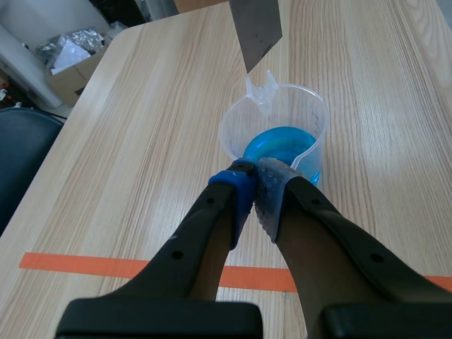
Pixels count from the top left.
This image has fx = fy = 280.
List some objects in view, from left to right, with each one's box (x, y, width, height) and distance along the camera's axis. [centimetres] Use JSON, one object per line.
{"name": "dark blue chair", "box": [0, 108, 64, 128], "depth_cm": 47.1}
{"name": "orange tape strip", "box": [19, 252, 433, 40], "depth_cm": 24.7}
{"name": "clear plastic bag", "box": [35, 28, 70, 40], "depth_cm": 192.2}
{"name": "cardboard box", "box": [46, 47, 61, 60], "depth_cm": 189.3}
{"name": "clear plastic bag", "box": [105, 21, 23, 23], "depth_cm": 202.3}
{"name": "clear plastic measuring cup", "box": [220, 71, 109, 113], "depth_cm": 28.7}
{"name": "grey metal blade", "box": [229, 0, 53, 73], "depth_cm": 16.3}
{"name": "blue liquid", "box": [244, 126, 76, 58], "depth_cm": 28.8}

